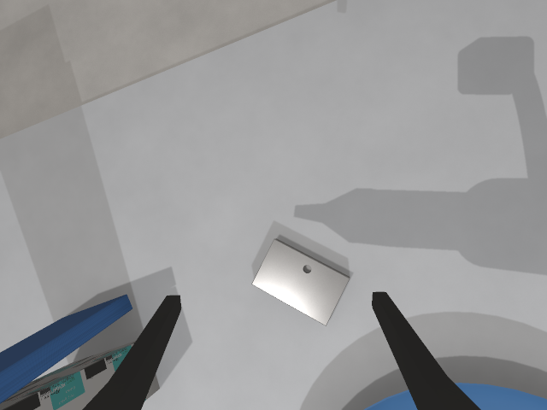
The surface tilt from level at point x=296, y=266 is 0°.
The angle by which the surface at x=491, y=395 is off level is 36°.
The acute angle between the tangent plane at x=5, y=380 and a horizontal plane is 90°.
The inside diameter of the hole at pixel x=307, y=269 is 0.7 cm.
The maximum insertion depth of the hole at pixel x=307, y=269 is 0.7 cm.
